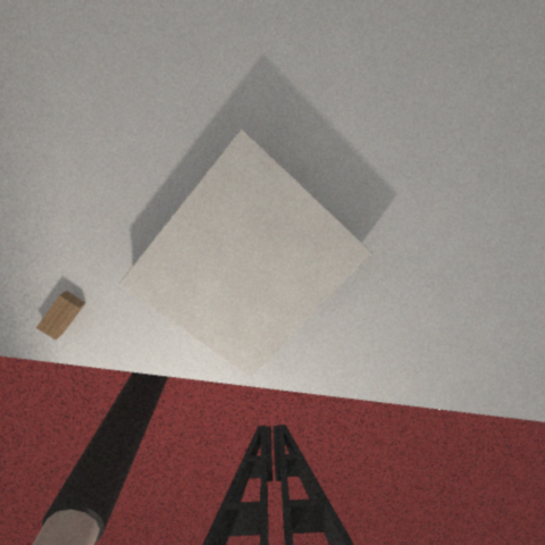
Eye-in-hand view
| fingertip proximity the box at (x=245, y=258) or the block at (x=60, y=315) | the box |
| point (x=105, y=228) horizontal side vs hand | left |
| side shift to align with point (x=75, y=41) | left by 18 cm |
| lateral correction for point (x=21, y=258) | left |
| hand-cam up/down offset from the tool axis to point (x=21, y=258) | up by 1 cm |
